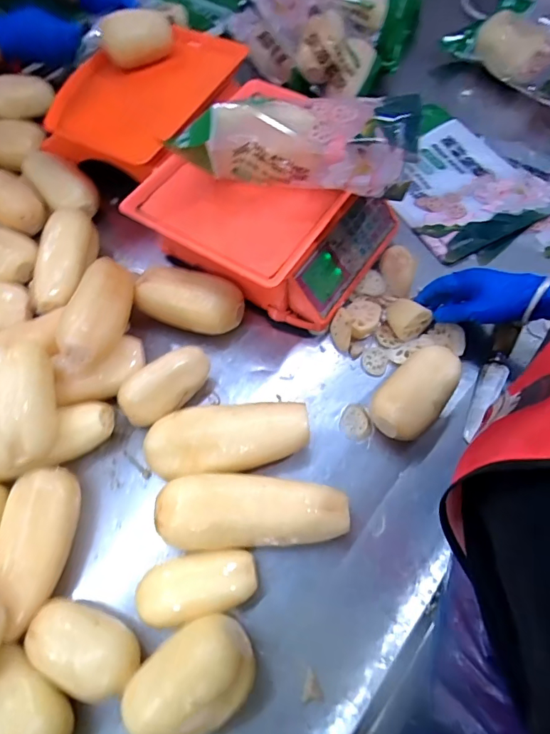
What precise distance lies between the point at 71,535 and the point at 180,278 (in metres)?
0.33

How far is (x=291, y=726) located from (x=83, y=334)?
43.2 cm

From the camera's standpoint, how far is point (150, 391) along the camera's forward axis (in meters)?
0.50

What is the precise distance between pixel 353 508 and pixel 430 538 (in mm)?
83

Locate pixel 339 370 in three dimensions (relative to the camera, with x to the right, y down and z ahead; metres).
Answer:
(0.081, 0.003, 0.580)

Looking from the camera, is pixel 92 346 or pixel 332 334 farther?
pixel 332 334

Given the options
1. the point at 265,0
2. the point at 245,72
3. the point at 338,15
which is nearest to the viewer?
the point at 265,0

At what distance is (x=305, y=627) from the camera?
1.516 ft

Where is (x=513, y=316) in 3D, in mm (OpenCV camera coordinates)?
(264, -57, 509)

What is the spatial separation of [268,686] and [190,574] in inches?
5.10

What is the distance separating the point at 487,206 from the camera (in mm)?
666

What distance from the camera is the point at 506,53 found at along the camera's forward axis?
2.430 feet

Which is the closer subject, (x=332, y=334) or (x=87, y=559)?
(x=87, y=559)

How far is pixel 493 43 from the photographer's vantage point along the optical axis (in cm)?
72.7

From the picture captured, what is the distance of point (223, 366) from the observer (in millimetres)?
578

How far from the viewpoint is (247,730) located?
16.91 inches

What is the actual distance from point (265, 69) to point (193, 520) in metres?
0.73

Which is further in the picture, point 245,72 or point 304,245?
point 245,72

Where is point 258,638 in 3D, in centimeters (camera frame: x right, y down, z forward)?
(-1.8, 27.2, 46.0)

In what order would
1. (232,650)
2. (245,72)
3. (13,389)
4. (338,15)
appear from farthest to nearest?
(245,72) → (338,15) → (13,389) → (232,650)

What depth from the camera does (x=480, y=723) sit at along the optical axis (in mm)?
384

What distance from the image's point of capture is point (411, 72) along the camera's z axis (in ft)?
2.54

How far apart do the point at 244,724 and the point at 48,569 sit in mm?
243
